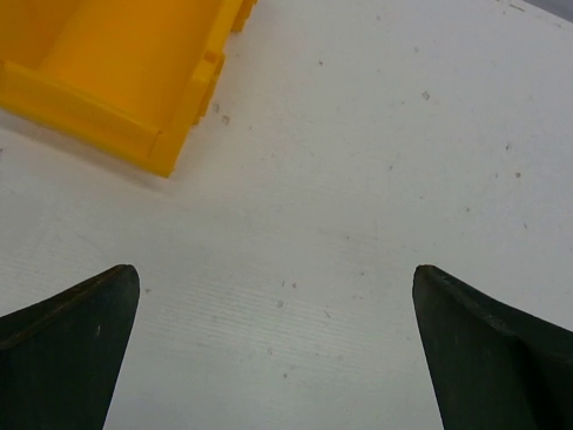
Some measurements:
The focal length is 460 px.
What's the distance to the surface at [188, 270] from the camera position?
29.3 centimetres.
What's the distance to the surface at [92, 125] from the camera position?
26.9 centimetres.
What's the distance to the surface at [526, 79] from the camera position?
44.0 centimetres.
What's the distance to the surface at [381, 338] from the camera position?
31.9 centimetres.
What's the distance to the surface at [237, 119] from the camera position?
33.6 centimetres.
